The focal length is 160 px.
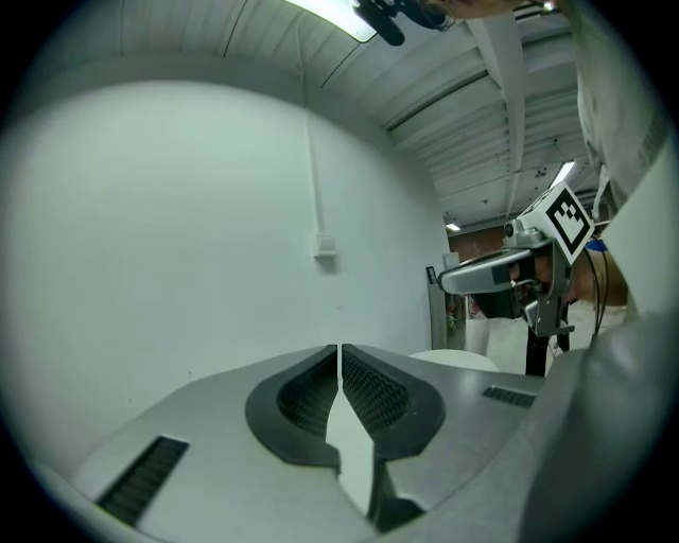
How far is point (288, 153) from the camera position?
1.889 ft

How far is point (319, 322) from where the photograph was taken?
0.59 meters

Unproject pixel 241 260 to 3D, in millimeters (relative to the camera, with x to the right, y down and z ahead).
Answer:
(-301, -31, 444)

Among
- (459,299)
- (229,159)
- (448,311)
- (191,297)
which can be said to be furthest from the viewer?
(459,299)

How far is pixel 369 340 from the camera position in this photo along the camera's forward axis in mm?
747

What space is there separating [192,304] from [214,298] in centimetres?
6.6

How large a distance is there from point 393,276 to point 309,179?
0.69 metres

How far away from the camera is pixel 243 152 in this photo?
45.8 centimetres

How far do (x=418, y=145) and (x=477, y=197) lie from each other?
2.56m

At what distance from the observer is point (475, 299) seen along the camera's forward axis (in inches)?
6.51

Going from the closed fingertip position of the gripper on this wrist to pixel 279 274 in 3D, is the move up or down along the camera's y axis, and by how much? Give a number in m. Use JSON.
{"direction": "up", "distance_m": 0.041}

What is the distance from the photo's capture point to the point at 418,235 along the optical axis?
49.06 inches

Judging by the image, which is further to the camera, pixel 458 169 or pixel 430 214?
pixel 458 169

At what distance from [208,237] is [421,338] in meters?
1.39

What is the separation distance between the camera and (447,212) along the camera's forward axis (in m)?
3.72

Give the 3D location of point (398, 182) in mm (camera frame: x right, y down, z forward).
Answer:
(472, -709, 1157)

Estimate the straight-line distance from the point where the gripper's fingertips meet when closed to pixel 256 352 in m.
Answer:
0.47

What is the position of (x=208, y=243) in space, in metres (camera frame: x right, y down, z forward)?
(-0.381, -0.079, 0.386)

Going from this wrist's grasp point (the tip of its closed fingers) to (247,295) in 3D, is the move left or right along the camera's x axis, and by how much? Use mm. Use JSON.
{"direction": "left", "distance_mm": 289}

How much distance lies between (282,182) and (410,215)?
1020 millimetres

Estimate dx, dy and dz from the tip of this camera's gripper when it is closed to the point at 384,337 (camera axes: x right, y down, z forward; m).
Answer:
(0.237, 0.316, 0.712)

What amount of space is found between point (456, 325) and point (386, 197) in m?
1.36

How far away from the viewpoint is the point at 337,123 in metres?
0.81

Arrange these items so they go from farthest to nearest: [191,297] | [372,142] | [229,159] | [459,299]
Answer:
[459,299]
[372,142]
[229,159]
[191,297]

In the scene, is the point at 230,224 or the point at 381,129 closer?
the point at 230,224

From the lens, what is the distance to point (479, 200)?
2953mm

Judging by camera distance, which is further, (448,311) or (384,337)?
(448,311)
